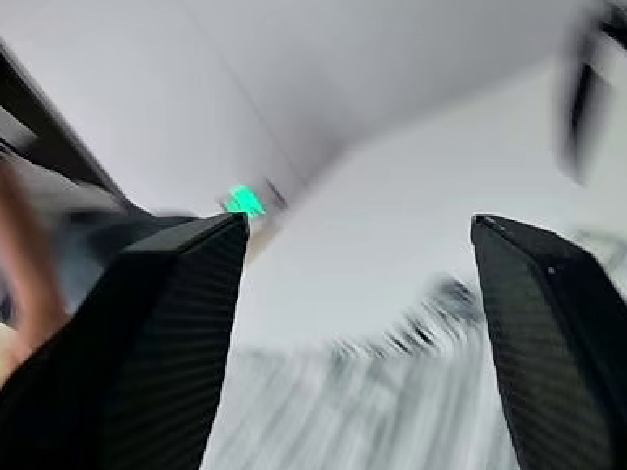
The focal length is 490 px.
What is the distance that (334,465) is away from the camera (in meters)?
0.292

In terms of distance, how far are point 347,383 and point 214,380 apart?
0.275 metres

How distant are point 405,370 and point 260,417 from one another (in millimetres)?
125

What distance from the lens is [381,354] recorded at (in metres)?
0.351

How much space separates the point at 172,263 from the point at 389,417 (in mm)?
254

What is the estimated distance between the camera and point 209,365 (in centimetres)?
8.5

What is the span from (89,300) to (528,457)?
65 millimetres

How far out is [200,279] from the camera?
3.13 inches

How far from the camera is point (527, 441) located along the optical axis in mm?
71

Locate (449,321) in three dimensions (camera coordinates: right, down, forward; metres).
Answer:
(0.094, 0.060, 0.335)

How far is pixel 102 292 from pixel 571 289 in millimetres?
61

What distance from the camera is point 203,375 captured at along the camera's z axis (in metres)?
0.082

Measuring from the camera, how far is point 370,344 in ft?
1.215

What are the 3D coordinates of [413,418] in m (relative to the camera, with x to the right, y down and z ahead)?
(0.058, 0.104, 0.281)

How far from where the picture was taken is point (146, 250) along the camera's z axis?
75 mm

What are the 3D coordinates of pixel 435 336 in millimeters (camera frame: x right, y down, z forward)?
(83, 69, 332)

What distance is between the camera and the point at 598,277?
6.2 centimetres

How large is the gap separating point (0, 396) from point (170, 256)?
0.079 feet
